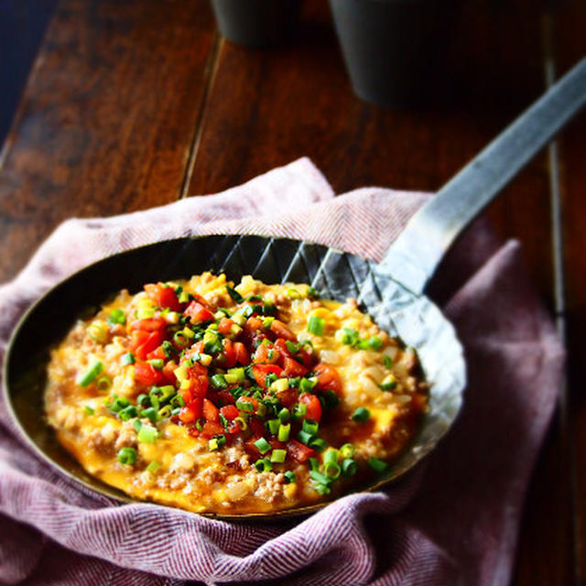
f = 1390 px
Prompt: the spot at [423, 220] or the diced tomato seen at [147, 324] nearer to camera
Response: the diced tomato seen at [147, 324]

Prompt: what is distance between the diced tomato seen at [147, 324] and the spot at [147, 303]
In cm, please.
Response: 1.8 cm

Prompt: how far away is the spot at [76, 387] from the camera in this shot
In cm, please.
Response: 73.9 cm

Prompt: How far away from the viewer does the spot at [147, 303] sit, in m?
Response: 0.682 m

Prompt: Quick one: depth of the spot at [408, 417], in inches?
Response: 31.4 in

